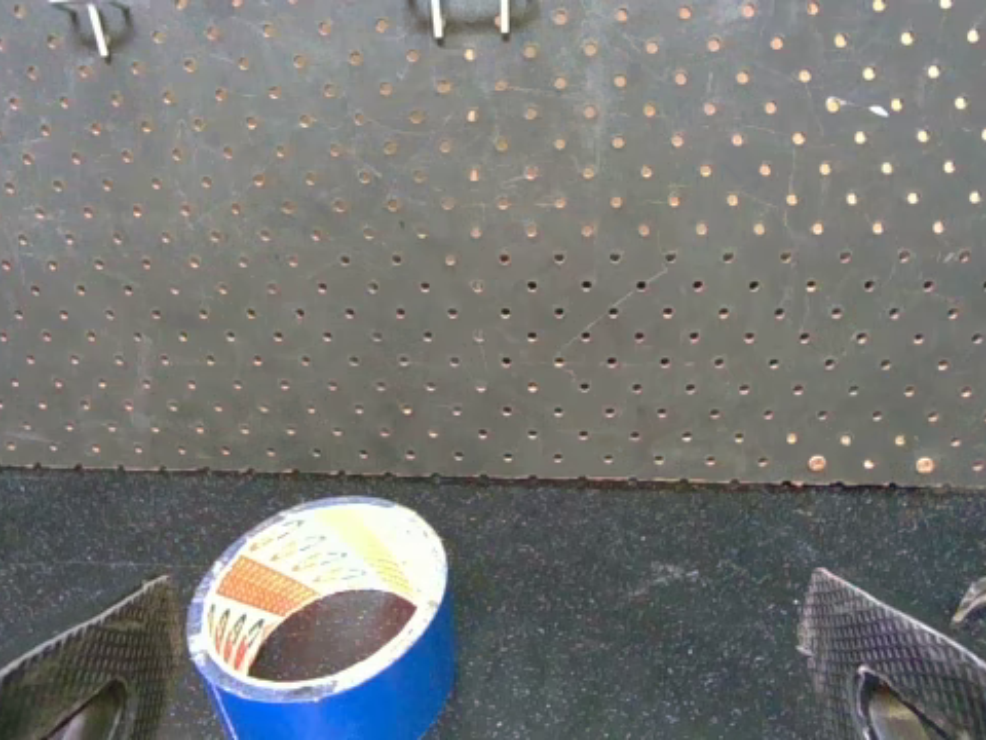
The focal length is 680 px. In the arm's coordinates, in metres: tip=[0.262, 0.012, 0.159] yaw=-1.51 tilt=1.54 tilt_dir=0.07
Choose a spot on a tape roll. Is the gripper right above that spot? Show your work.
Tape roll: pixel (327, 615)
Where the gripper would land: below the image
Error right in the image ≈ -0.079 m
Error up in the image ≈ 0.126 m
Image right, in the arm's axes = (cos(yaw), sin(yaw)) = (cos(-1.51), sin(-1.51)) = (0.061, -0.998)
Image up, in the arm's axes = (-sin(yaw), cos(yaw)) = (0.998, 0.061)
Move = error right * image right + error up * image up = -0.079 * (0.061, -0.998) + 0.126 * (0.998, 0.061) = (0.121, 0.087) m
Goal = tip + move = (0.262, 0.012) + (0.121, 0.087) = (0.383, 0.099) m
Length of the move = sqrt(0.121^2 + 0.087^2) = 0.149 m
Lined up (within 0.02 m)? 0.149 >= 0.02, so no
